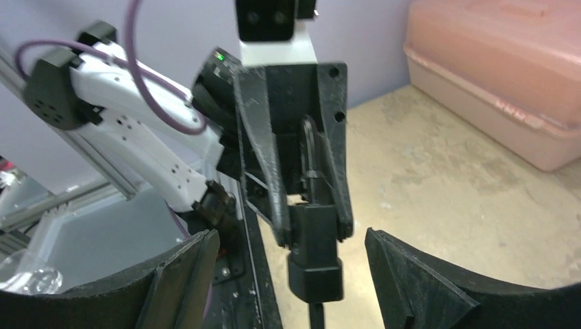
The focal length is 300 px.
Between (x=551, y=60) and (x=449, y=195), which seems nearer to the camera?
(x=551, y=60)

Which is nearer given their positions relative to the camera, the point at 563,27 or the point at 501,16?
the point at 563,27

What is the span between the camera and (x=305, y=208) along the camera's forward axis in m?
0.150

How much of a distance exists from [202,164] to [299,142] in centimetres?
66.6

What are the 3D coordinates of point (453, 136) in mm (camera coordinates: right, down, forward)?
(338, -69, 637)

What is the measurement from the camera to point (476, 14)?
0.538 metres

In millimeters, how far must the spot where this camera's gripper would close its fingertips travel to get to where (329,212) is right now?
20

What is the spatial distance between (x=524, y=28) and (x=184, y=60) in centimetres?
63.9

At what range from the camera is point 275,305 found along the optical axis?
0.502 m

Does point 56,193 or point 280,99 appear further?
point 56,193

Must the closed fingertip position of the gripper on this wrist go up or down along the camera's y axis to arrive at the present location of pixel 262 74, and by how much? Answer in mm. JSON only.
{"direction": "up", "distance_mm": 90}

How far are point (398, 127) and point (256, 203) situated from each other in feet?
1.894

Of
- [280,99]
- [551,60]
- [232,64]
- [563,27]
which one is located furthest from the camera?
[563,27]

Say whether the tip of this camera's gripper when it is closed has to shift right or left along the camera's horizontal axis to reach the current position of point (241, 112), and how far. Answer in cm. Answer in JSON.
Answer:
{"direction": "left", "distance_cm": 3.4}

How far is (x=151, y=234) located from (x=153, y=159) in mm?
320

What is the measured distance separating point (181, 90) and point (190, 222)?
25.9cm

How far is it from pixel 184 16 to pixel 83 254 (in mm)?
602

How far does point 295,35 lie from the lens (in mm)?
221

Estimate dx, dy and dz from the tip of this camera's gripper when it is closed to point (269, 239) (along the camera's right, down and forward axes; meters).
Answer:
(-0.051, 0.115, 0.446)

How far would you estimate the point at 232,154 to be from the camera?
13.54 inches

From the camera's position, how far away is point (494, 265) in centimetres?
44.6

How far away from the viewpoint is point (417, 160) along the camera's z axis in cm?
62.2

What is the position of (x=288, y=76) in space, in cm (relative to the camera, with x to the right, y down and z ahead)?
(-0.5, -6.4, 20.8)

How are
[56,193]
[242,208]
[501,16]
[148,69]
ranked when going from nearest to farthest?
[148,69]
[501,16]
[242,208]
[56,193]

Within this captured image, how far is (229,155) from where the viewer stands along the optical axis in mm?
348

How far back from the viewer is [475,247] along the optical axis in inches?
18.54

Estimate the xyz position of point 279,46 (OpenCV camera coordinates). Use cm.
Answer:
(-1.2, -9.0, 21.9)
